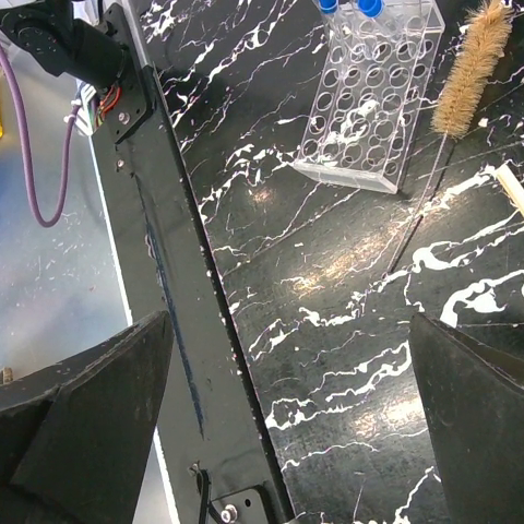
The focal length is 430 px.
axial distance tip to the tan bristle brush ... 21.7 cm
the tan bristle brush horizontal side vs hand ... right
